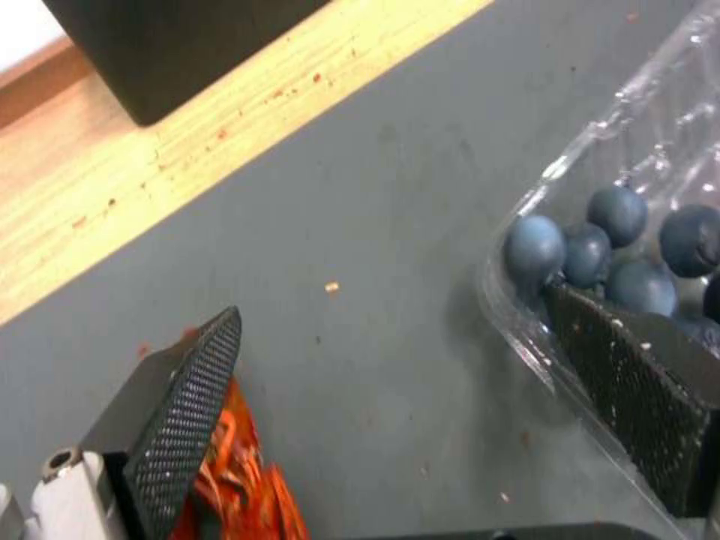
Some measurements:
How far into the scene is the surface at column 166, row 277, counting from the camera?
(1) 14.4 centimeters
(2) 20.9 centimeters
2
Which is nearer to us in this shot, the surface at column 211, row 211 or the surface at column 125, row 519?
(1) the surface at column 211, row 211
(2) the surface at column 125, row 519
2
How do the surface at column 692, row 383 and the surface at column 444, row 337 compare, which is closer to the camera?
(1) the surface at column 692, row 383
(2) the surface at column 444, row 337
1
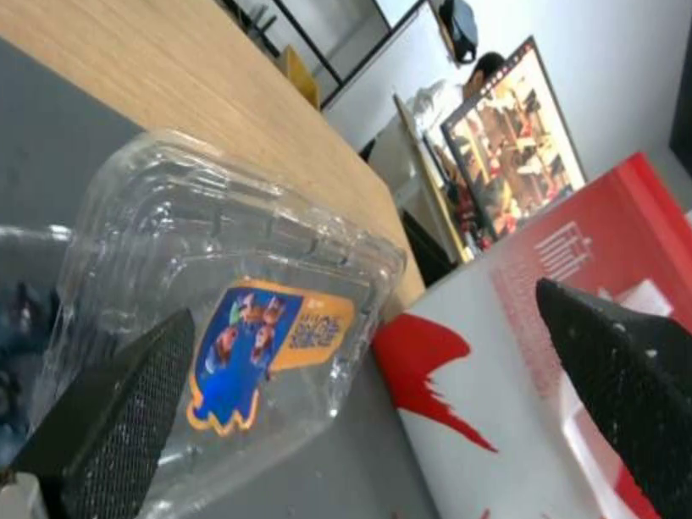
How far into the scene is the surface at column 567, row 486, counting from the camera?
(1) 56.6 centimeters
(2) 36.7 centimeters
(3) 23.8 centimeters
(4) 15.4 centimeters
2
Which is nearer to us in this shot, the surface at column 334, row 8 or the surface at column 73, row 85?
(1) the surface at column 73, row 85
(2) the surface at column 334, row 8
1
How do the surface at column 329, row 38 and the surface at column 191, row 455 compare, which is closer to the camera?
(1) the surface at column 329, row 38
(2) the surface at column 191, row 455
2
